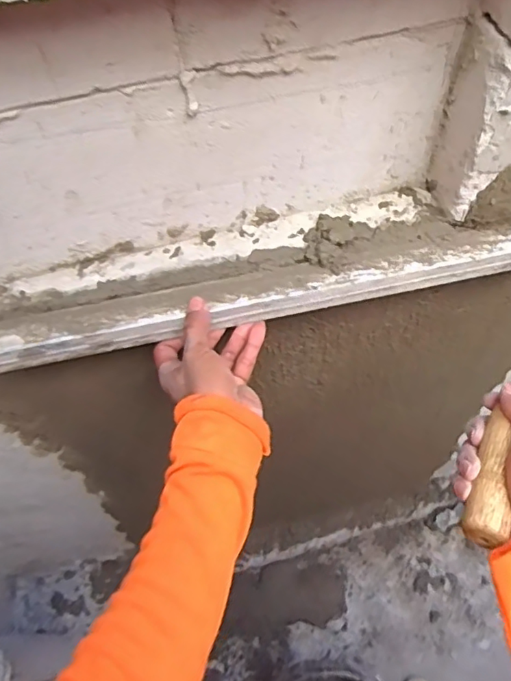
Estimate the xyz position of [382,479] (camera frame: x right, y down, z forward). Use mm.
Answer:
(306, 331, 1315)

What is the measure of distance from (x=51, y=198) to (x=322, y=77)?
0.252 meters

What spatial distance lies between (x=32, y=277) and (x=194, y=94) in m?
0.244

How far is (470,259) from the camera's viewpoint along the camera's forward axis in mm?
527

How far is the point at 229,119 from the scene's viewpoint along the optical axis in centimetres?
44.4

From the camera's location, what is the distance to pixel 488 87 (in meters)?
0.420

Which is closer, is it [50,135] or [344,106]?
[50,135]

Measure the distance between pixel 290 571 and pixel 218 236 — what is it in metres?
1.099

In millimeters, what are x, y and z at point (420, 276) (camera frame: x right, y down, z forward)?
(165, -65, 531)

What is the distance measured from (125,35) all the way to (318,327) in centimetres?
37.9

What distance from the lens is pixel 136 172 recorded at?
1.528 ft

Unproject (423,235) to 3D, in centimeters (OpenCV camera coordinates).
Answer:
(17.3, -10.9, 54.3)

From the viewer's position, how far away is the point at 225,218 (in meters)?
0.536

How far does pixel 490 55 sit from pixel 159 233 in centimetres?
33.0

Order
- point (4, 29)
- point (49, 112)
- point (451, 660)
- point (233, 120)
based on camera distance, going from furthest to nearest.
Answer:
point (451, 660) > point (233, 120) > point (49, 112) > point (4, 29)

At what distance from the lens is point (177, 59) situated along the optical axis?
15.15 inches

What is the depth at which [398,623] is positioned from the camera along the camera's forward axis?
134.4cm

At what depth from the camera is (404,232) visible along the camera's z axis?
54.6 centimetres

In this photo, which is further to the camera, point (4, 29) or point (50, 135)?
point (50, 135)

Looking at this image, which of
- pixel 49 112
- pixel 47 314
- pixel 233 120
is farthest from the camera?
pixel 47 314

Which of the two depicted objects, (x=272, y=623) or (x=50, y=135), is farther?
(x=272, y=623)

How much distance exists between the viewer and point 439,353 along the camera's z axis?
2.531ft

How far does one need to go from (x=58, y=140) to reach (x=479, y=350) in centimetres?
63.2
